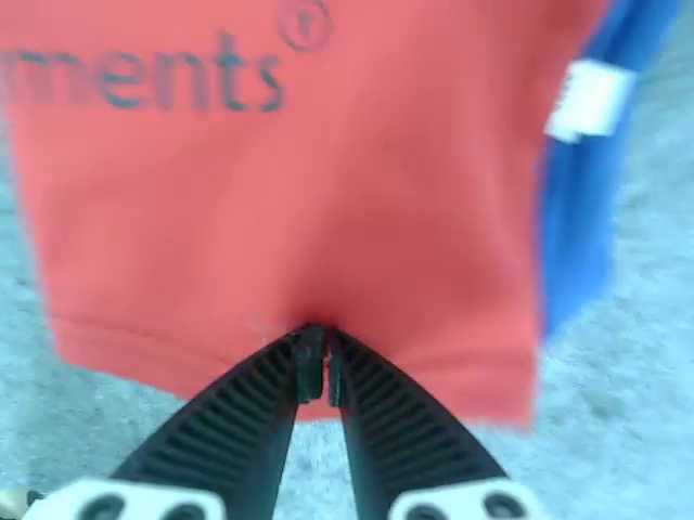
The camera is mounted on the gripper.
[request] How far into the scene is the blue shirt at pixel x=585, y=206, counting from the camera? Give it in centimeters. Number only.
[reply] 16.7
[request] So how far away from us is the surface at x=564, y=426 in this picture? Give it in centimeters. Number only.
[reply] 21.0
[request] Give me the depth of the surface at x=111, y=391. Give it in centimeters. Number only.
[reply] 21.0
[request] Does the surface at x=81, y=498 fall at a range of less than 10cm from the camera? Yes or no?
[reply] Yes.
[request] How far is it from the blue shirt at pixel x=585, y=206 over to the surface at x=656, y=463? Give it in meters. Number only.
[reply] 0.131
